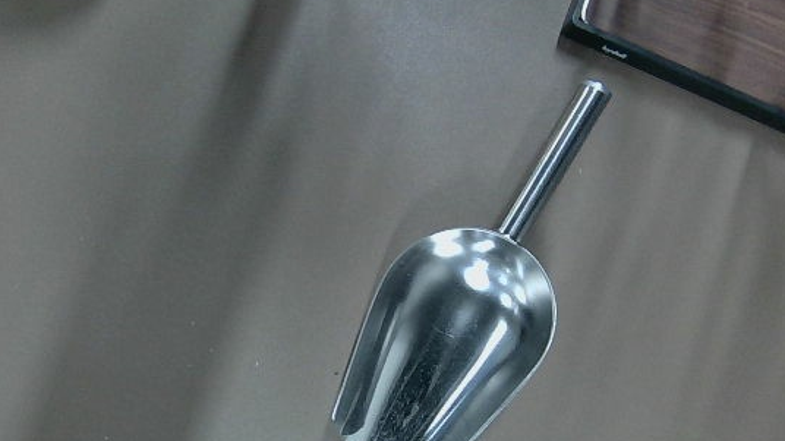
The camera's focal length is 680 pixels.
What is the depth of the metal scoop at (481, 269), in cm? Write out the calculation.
Real size ≈ 8.0 cm
Edge pixels: (437, 234), (554, 327)
Size in the image = √((554 - 437)² + (327 - 234)²) = 149 px
Distance from the camera = focal length · real size / size in the image = 680 · 8.0 / 149 = 36.5 cm
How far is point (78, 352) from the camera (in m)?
0.38
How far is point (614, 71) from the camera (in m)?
0.41
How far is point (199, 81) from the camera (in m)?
0.39
